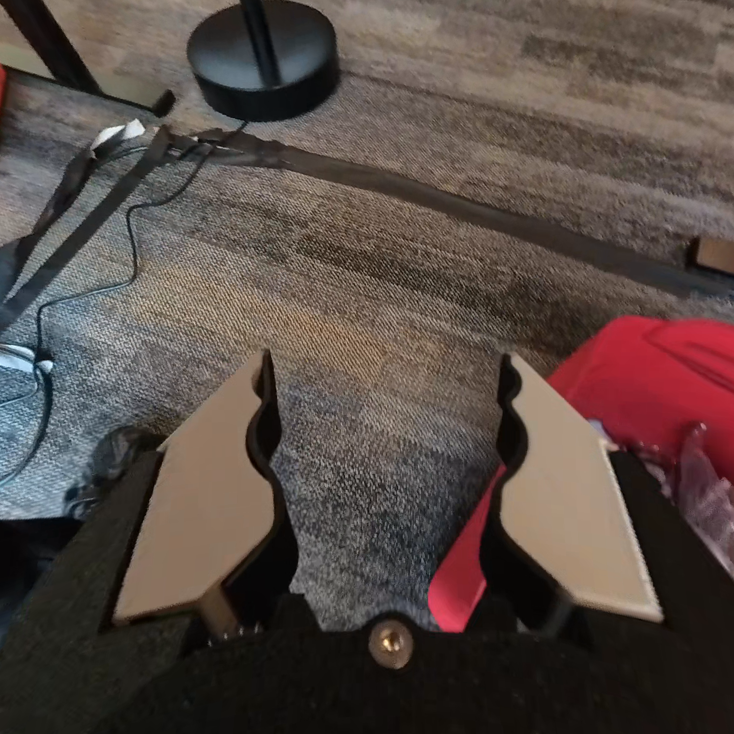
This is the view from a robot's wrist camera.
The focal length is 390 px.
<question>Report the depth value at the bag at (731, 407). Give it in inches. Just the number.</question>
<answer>18.0</answer>
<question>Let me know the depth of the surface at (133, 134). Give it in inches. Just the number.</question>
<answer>41.4</answer>
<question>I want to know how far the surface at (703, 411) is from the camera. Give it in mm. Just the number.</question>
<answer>494</answer>
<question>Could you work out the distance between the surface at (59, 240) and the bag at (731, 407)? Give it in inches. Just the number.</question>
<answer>49.3</answer>
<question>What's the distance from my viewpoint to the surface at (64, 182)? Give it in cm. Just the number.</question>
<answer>98.0</answer>
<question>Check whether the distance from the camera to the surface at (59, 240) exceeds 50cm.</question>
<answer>Yes.</answer>
